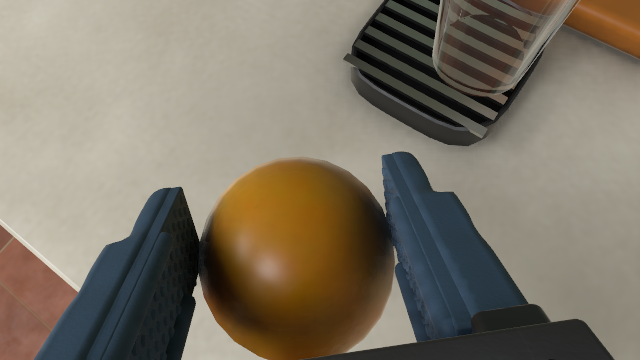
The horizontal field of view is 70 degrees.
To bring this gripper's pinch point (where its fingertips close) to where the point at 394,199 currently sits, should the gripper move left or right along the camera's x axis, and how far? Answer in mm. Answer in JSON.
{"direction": "right", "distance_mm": 30}

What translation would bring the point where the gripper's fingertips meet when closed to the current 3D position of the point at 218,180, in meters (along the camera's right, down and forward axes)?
(-0.058, -0.009, 0.154)

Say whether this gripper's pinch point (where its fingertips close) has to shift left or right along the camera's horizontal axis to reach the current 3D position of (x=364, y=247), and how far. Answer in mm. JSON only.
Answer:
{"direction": "right", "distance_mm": 23}

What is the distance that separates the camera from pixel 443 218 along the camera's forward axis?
0.108 m

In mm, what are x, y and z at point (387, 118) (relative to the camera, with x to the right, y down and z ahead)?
(47, -42, 314)

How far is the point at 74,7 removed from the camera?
370 millimetres

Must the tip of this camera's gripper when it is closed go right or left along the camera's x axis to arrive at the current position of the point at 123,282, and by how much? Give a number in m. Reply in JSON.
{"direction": "left", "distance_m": 0.035}

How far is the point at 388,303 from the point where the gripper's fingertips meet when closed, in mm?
144

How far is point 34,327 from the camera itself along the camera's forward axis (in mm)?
1180

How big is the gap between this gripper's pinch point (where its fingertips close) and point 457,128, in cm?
16.7

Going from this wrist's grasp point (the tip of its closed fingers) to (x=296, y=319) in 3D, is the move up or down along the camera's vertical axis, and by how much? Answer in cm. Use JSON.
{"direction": "down", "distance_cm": 3.0}

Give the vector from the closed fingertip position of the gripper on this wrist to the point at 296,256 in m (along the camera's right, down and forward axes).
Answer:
(0.004, 0.012, -0.027)

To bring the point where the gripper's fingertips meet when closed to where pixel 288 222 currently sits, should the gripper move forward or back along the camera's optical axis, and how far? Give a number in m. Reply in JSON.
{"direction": "back", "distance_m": 0.024}

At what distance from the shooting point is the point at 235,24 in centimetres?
35.2

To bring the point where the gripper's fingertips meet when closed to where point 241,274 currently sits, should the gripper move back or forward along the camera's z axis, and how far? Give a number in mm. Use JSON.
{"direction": "back", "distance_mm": 25}

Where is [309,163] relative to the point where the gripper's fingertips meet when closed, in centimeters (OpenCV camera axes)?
(0.7, -1.4, -0.5)

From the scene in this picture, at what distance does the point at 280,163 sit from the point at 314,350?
0.190 feet

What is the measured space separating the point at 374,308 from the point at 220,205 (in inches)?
2.24

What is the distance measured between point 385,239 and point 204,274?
5.8cm

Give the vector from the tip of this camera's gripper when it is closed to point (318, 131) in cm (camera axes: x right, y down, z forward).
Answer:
(0.9, -4.2, 16.2)
